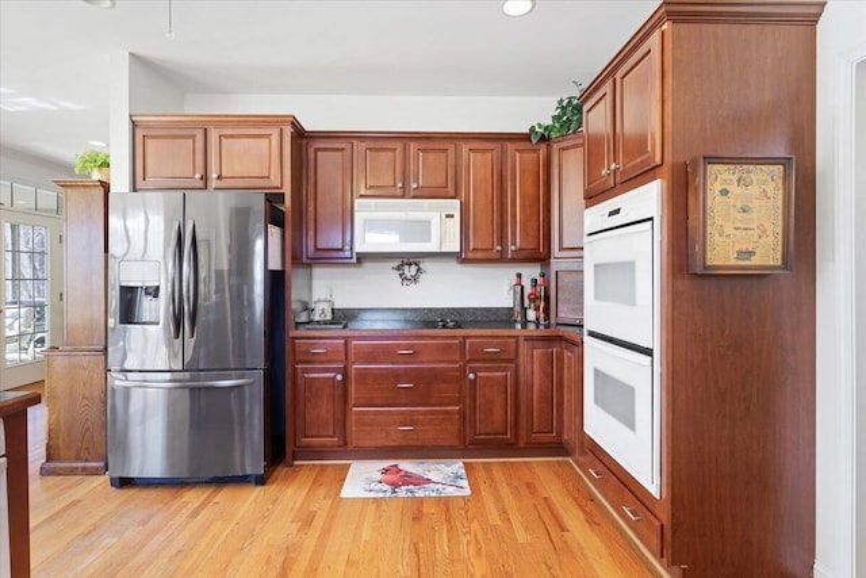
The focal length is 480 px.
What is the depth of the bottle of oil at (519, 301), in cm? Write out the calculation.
Opposite edges: (517, 272), (520, 323)
Actual size ≈ 40.1 cm
Size in the image = √((520 − 517)² + (323 − 272)²) = 51 px
Depth = focal length × actual size / size in the image = 480 × 40.1 / 51 = 377.4 cm
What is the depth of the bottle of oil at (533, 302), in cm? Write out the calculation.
Opposite edges: (534, 277), (531, 322)
Actual size ≈ 33.8 cm
Size in the image = √((534 − 531)² + (322 − 277)²) = 45 px
Depth = focal length × actual size / size in the image = 480 × 33.8 / 45 = 360.5 cm
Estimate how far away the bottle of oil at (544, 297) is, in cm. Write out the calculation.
Opposite edges: (543, 271), (543, 324)
Actual size ≈ 39.5 cm
Size in the image = 324 − 271 = 53 px
Depth = focal length × actual size / size in the image = 480 × 39.5 / 53 = 357.7 cm
